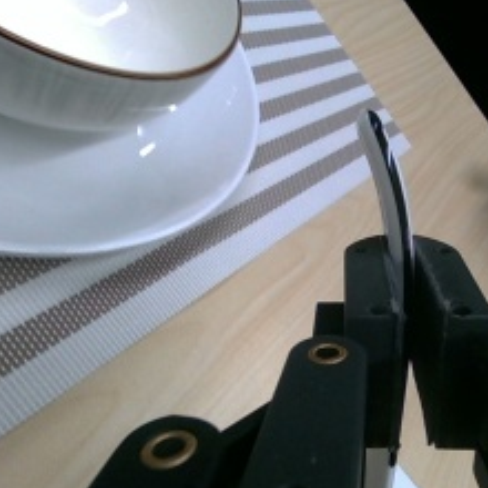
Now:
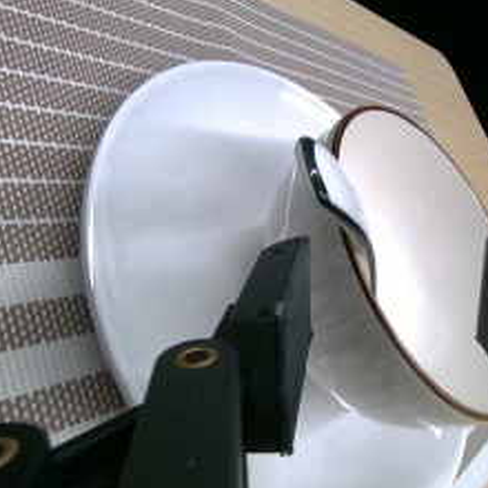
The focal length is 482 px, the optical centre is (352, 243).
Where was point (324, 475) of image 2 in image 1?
[34, 198]
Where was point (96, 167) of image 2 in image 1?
out of view
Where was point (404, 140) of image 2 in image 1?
out of view
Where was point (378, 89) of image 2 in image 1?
out of view
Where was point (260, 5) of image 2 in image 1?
out of view
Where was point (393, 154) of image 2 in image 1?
out of view
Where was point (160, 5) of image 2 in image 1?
out of view
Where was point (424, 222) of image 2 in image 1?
out of view
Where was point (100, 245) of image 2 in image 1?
out of view
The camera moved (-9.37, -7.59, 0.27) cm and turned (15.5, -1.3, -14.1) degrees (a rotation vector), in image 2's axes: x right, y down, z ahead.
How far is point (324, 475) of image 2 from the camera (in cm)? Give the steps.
Match in image 1: (34, 198)
Lens distortion: small
With the camera's turn undone = (34, 198) rotated by (-15.5, 1.3, 14.1) degrees = (57, 254)
Parallax in x = 57 - 324 = -267 px
Pixels from centre = 57 - 352 = -295 px
Depth = (focal length * move right - pixels from centre * move ahead) / parallax = (482 * (-9.37) - (-295) * 0.27) / (-267) = (-4516.34 - (-79.65)) / (-267) = -4436.69 / (-267) = 16.6 cm
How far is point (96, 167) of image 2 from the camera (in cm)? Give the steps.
Match in image 1: out of view, so can't triangulate
Depth by eye ≈ 13.5 cm
